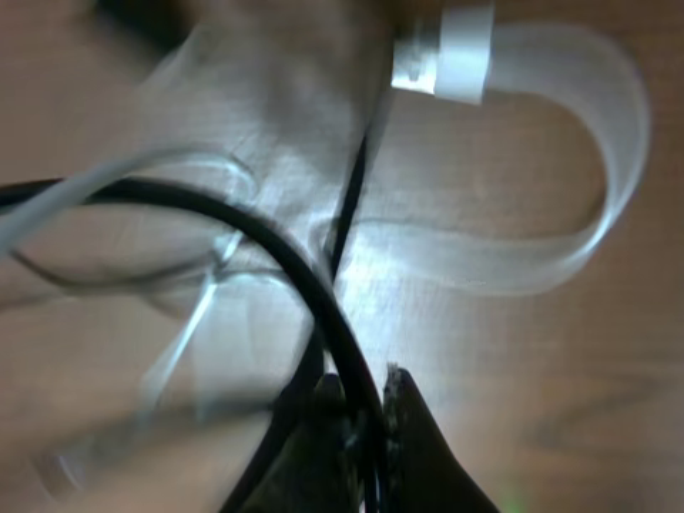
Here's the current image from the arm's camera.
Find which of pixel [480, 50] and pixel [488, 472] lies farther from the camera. Pixel [488, 472].
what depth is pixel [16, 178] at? 159 mm.
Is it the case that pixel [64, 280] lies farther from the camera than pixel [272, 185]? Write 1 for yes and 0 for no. 1
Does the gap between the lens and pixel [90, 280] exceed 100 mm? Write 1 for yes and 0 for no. 1
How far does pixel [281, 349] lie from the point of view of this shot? 198 mm.
